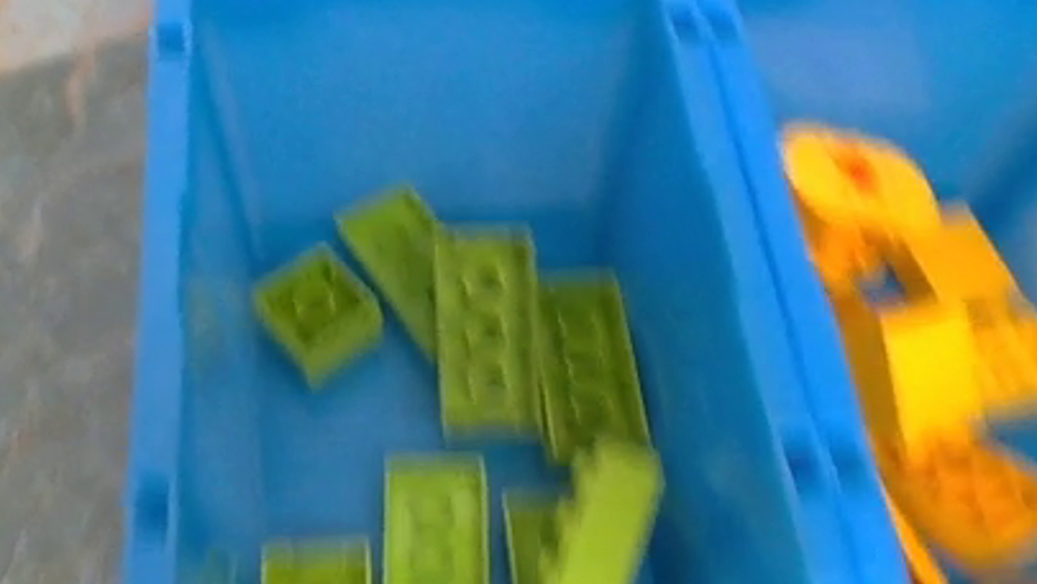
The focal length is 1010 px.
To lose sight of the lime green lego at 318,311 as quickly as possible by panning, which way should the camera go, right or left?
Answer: right
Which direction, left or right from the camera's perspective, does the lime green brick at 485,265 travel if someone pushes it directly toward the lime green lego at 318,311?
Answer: left
